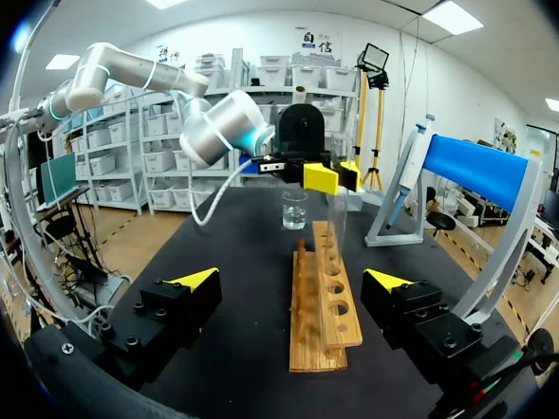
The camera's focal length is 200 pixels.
(1) How much further from the camera does pixel (369, 122) appear to be than pixel (282, 87) in feet? Leave out the unit.
Solution: 1.7
(2) Which one is closer to the lens, pixel (292, 324) or pixel (357, 252), in this image?
Solution: pixel (292, 324)
(3) Which is closer to where the photo was taken from, pixel (359, 118) or pixel (248, 355)?
Solution: pixel (248, 355)
(4) Say how far pixel (292, 324) is from pixel (369, 122). Give it in feet. Leave out the unit.
Solution: 8.1
(5) i need the depth for pixel (362, 106)
Give it in feet. Leave out the unit.
Solution: 5.0
(6) Give me the direct distance from pixel (248, 355) to pixel (282, 87). Give it in feet. Leave out the unit.
Solution: 6.2
